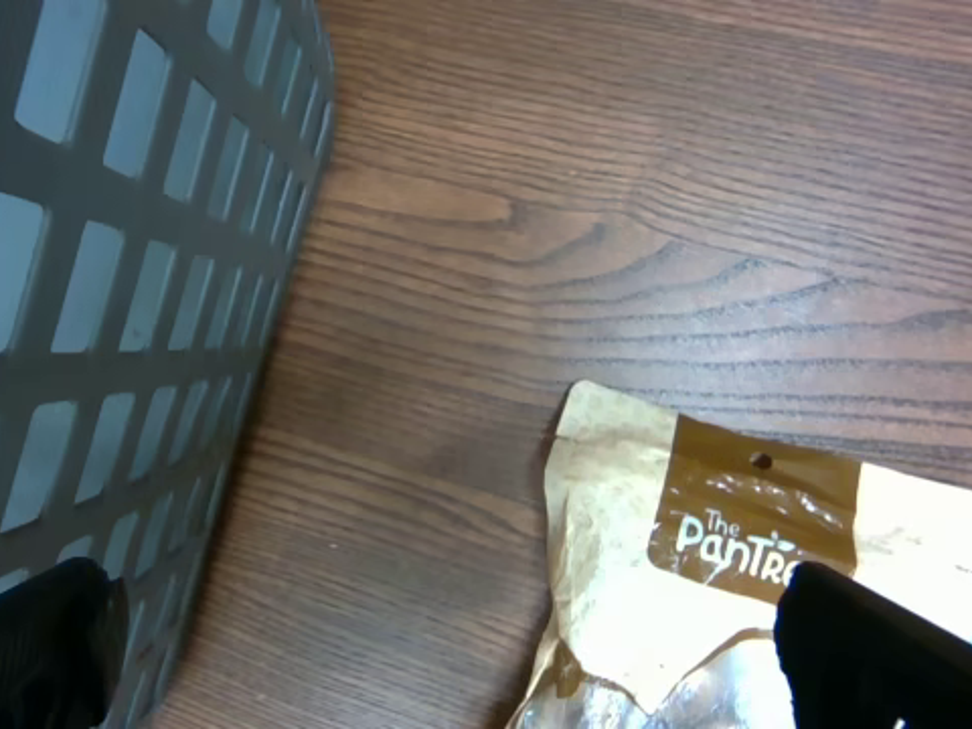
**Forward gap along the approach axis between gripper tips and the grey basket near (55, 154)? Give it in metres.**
approximately 0.05 metres

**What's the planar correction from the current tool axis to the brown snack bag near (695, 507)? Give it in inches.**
right 4 inches, down 3 inches

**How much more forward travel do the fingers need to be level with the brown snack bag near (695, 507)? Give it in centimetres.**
approximately 12 centimetres

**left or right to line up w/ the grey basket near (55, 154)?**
left

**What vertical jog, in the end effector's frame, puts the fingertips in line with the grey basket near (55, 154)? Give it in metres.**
up 0.06 metres

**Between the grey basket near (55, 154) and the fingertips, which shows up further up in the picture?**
the grey basket near (55, 154)

